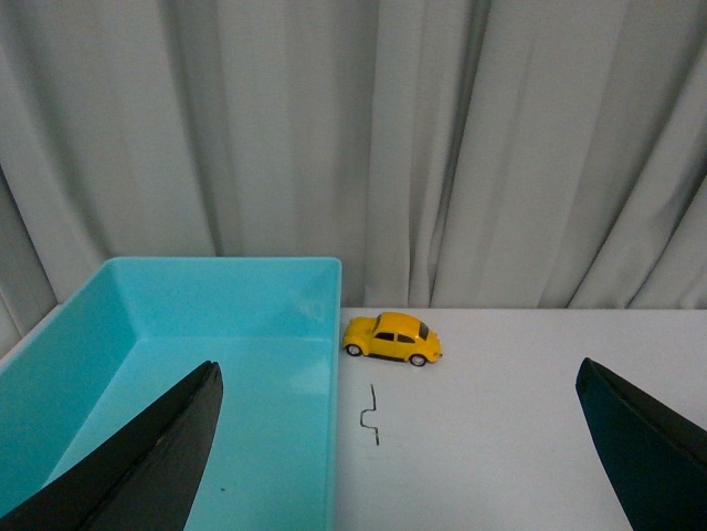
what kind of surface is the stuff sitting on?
It's a plain white tabletop.
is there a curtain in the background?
Yes, a grey one.
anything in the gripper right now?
No, it's empty.
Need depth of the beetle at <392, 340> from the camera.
about 457 millimetres
